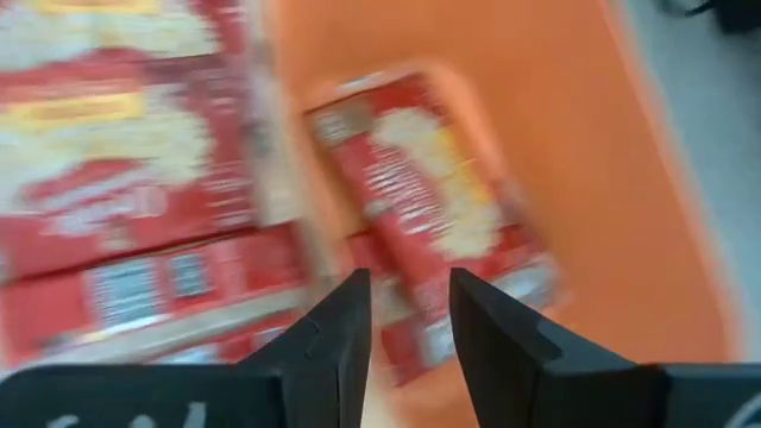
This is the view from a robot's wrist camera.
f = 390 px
What left-right shift would put the TCP in line with the popcorn bag at [125, 184]?
Approximately 6.5 in to the left.
Along the gripper's pointing direction, would the popcorn bag at [125, 184] lie beyond a 2 in advance?
yes
Report the distance the barcode at [188, 279] lies ahead of the fingertips along the gripper's heading.
I'd say 4.0 in.
How far across, left or right, is the barcode at [188, 279] from the jaws?
4.8 in to the left, approximately.
